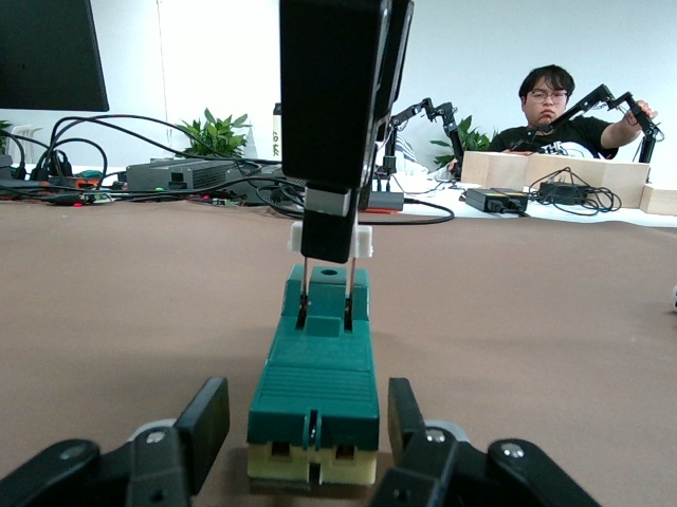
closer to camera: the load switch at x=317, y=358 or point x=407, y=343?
The load switch at x=317, y=358.
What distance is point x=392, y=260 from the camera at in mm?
~404 mm.
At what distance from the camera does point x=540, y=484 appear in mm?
~93 mm.
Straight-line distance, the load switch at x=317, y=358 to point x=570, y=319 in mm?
~206 mm.
